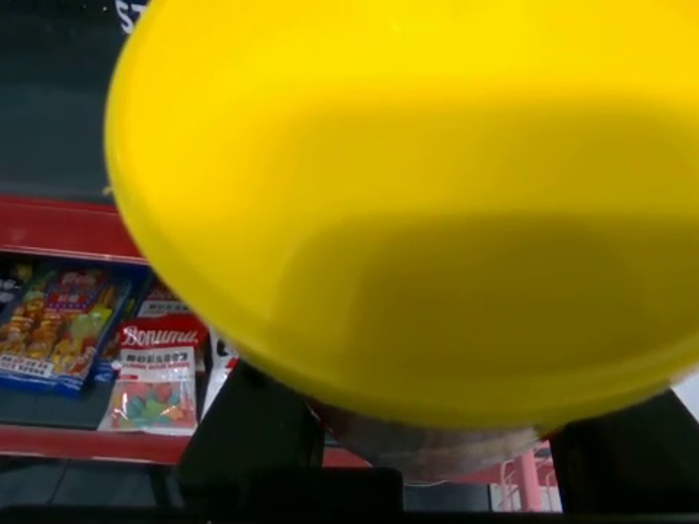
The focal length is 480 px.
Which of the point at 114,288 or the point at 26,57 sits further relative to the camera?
the point at 114,288

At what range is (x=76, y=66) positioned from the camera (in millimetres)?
485

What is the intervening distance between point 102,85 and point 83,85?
15mm

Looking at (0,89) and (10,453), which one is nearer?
(0,89)

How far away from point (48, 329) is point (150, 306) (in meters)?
0.135

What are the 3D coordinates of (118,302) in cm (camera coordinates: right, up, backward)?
(-35.1, -6.1, -76.7)

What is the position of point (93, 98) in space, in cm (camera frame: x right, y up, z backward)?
(-22.5, 14.5, -44.5)

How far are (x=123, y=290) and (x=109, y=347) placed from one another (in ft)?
0.312

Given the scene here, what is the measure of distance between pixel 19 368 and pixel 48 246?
444 mm

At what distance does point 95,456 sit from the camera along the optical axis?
0.672 meters

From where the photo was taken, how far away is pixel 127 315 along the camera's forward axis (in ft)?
2.482

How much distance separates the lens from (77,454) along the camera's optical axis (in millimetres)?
675

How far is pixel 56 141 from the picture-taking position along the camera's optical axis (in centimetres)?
39.4

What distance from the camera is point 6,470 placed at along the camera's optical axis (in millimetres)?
1000

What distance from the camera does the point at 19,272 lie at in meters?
0.805

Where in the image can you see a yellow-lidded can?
(478, 204)

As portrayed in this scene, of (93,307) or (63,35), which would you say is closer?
(63,35)

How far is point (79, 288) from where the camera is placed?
76.9 cm
